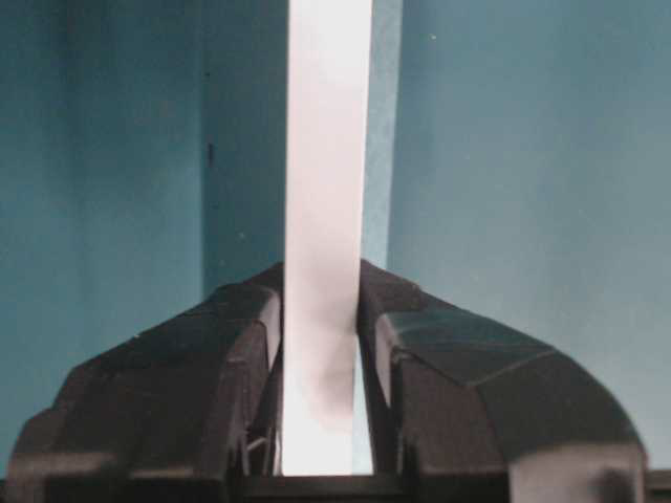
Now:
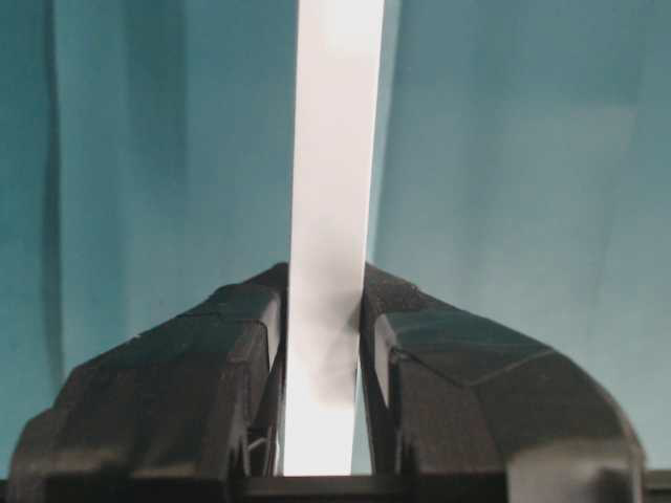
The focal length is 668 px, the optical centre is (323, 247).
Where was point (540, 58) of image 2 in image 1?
out of view
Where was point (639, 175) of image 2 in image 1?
out of view
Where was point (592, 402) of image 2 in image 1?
on the gripper
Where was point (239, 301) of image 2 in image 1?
on the gripper
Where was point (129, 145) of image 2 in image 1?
out of view
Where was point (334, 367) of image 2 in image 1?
moved
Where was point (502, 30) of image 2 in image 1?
out of view
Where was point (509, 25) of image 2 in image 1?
out of view
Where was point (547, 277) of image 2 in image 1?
out of view
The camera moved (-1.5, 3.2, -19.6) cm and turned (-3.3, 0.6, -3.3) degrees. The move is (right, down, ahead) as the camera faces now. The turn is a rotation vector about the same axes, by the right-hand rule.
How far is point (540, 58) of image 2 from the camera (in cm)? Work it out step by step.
In image 1: out of view, so can't triangulate
Estimated depth ≈ 37.6 cm
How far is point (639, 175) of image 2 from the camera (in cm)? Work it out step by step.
In image 1: out of view, so can't triangulate
Estimated depth ≈ 39.7 cm
